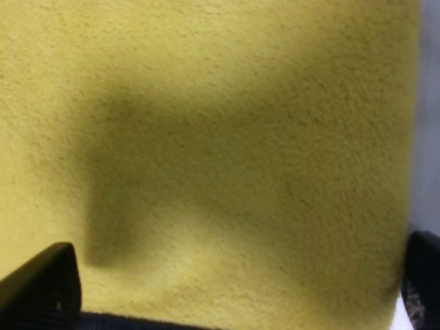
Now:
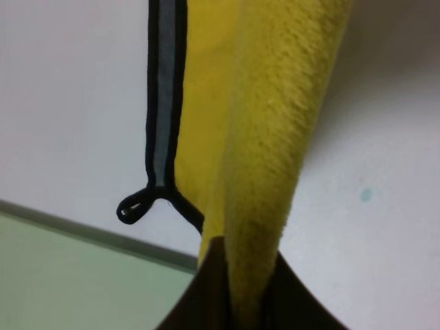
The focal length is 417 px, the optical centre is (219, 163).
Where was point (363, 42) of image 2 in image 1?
[267, 132]
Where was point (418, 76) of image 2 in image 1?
[397, 186]
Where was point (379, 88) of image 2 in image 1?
[322, 217]
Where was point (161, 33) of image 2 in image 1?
out of view
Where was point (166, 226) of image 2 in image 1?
out of view
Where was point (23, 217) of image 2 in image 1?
out of view
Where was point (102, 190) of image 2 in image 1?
out of view
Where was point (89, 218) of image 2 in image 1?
out of view
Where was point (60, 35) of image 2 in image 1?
out of view
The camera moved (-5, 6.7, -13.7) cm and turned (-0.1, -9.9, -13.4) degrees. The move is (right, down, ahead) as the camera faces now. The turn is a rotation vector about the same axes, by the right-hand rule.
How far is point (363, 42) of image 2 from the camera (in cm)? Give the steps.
In image 1: (267, 132)
Lens distortion: small
Corrected for the turn = (267, 132) rotated by (0.1, 9.9, 13.4) degrees = (348, 151)
Shift in y = 151 − 42 = 109 px
Pixels from centre = 151 − 163 = -12 px
Depth = (focal length × move down − pixels from centre × move ahead) ÷ shift = (417 × 6.7 − (-12) × (-13.7)) ÷ 109 = (2793.9 − 164.4) ÷ 109 = 2629.5 ÷ 109 = 24.1 cm
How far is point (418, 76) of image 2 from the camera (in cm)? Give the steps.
In image 1: (397, 186)
Lens distortion: small
Corrected for the turn = (397, 186) rotated by (0.1, 9.9, 13.4) degrees = (478, 241)
Shift in y = 241 − 76 = 165 px
Pixels from centre = 241 − 163 = 78 px
Depth = (focal length × move down − pixels from centre × move ahead) ÷ shift = (417 × 6.7 − 78 × (-13.7)) ÷ 165 = (2793.9 − (-1068.6)) ÷ 165 = 3862.5 ÷ 165 = 23.4 cm
